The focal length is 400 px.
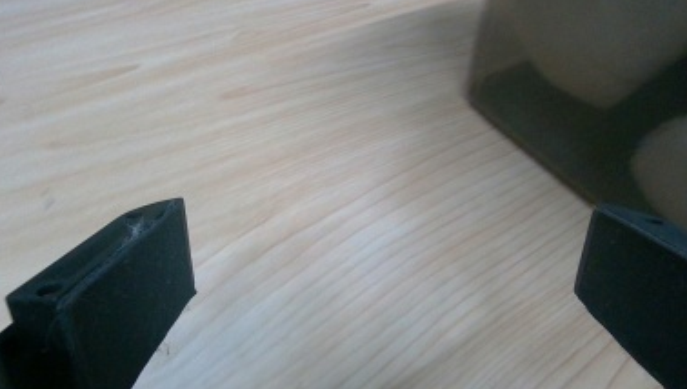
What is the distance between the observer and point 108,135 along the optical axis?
0.21 meters

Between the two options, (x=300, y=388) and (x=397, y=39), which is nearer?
(x=300, y=388)

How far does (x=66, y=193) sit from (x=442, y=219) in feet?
0.58

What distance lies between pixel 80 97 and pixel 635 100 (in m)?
0.28

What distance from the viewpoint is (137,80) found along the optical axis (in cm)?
23.8

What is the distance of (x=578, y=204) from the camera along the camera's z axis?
193 millimetres

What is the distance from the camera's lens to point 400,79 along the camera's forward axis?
251 mm

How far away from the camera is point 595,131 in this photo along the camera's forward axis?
178 mm

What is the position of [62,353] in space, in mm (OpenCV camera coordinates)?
(-40, 23, 55)

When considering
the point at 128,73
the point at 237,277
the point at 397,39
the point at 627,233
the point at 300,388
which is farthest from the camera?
the point at 397,39

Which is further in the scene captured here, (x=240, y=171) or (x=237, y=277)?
(x=240, y=171)

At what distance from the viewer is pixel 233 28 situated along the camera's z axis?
28.0cm

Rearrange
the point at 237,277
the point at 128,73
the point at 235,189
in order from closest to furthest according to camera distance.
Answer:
1. the point at 237,277
2. the point at 235,189
3. the point at 128,73

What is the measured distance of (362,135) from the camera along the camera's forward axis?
217 mm

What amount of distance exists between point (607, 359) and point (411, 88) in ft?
0.56

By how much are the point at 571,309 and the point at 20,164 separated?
0.26m

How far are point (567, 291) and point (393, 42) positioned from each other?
196 millimetres

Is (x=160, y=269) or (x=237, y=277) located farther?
(x=237, y=277)

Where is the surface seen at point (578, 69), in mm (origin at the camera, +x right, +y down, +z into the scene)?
(104, -55, 173)

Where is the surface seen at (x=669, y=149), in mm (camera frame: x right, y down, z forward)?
(131, -18, 156)

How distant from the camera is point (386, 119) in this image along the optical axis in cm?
22.7

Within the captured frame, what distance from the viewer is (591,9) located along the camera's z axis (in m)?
0.16
